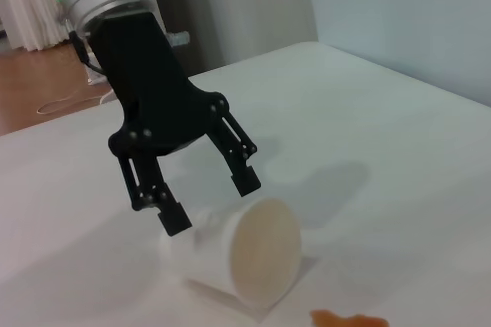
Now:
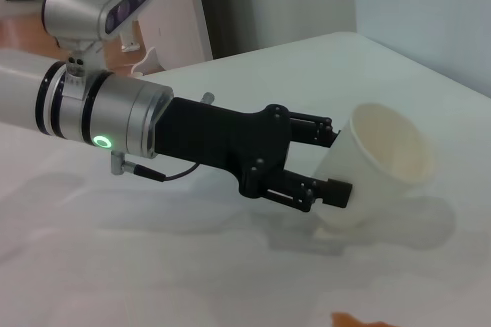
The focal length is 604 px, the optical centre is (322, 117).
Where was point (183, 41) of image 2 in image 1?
hidden
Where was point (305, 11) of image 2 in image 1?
[266, 26]
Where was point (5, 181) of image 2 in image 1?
out of view
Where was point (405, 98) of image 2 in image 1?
[369, 99]
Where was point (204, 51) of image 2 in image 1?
hidden
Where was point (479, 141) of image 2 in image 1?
[443, 133]
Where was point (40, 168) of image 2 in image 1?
[7, 203]
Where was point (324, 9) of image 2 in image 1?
[284, 23]
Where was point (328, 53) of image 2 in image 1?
[290, 63]
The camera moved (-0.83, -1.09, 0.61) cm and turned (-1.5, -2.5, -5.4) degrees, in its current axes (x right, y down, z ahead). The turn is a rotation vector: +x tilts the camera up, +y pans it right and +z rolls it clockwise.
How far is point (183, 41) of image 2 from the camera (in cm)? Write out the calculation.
In image 1: hidden, so can't triangulate
Estimated depth ~ 209.0 cm
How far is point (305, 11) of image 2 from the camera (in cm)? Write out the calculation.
In image 1: (266, 26)
Lens distortion: small
With the camera's turn undone = (266, 26) rotated by (1.5, 2.5, 5.4) degrees = (302, 6)
Disparity in y = 6 - 11 = -5 px, too small to triangulate
Estimated depth ~ 139.1 cm
